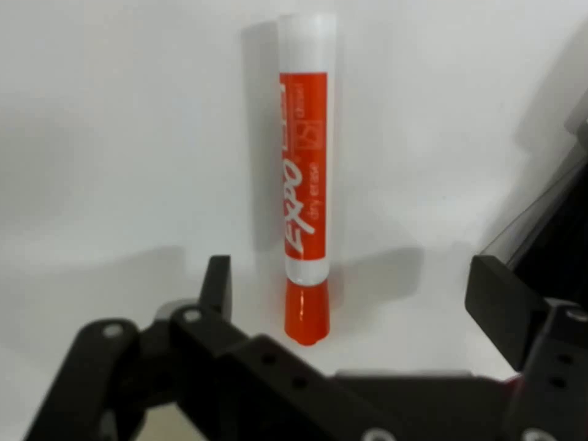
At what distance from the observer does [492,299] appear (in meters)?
0.148

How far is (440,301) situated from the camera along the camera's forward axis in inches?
7.51

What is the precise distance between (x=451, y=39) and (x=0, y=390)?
0.768 ft

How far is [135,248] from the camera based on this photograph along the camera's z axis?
17.5cm

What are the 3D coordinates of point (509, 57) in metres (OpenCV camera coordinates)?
(0.072, -0.055, 0.157)

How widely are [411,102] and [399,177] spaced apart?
0.090 feet

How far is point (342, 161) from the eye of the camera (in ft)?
0.548

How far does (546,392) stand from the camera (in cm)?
8.4

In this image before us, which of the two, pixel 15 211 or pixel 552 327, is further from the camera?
pixel 15 211

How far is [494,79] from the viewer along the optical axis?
159mm

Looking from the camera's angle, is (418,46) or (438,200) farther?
(438,200)

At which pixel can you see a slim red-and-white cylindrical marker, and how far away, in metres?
(307,171), 0.145 metres

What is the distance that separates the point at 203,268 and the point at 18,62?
0.322ft

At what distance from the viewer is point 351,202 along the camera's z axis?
0.568ft

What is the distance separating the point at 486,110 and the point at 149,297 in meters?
0.147

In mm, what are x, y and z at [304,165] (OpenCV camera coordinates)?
(3, -18, 144)

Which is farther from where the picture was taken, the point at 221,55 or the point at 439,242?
the point at 439,242

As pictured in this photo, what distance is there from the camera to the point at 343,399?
0.078m
